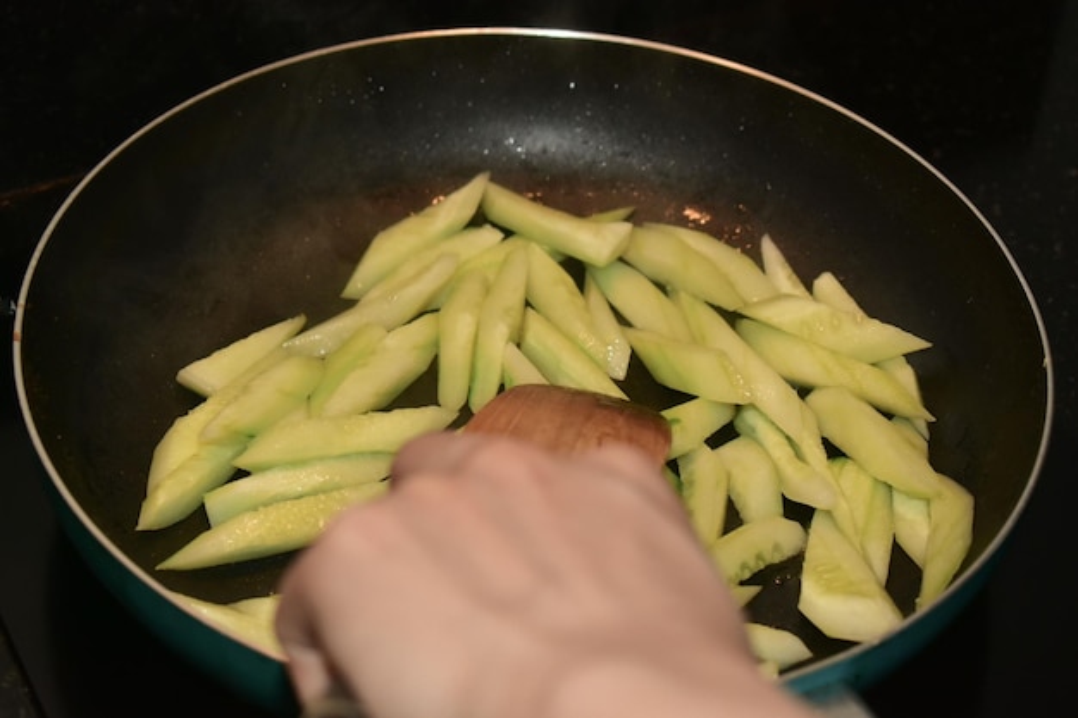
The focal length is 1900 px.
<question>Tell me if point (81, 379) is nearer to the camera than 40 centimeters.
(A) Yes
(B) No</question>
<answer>(B)</answer>
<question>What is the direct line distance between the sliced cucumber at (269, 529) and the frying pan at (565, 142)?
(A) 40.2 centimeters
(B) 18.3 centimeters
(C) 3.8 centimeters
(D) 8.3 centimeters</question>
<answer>(B)</answer>
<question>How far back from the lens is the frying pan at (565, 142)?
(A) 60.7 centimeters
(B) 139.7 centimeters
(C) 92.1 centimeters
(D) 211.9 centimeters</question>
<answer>(A)</answer>
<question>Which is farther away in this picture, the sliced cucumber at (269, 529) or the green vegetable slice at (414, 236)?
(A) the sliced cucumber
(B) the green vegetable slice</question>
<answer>(B)</answer>
